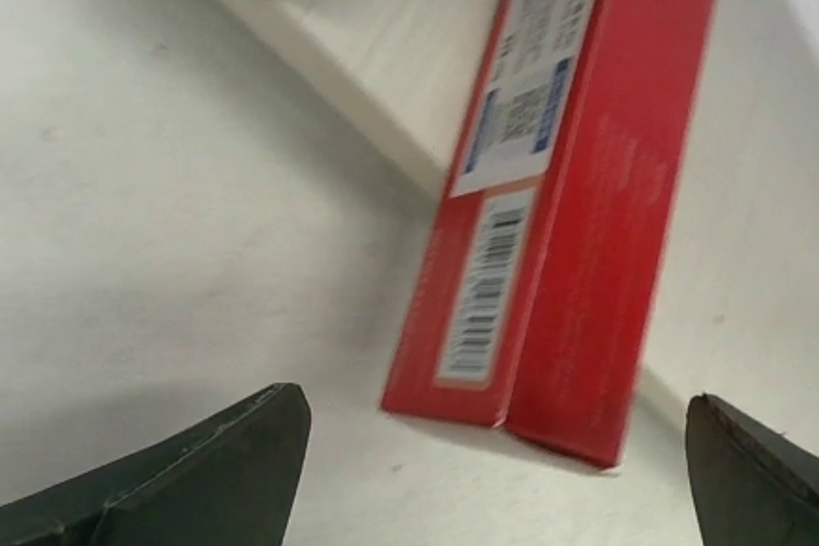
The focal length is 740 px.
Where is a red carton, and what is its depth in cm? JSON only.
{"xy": [533, 295], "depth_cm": 15.1}
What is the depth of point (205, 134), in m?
0.213
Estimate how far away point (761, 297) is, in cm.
31.0
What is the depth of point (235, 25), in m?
0.219
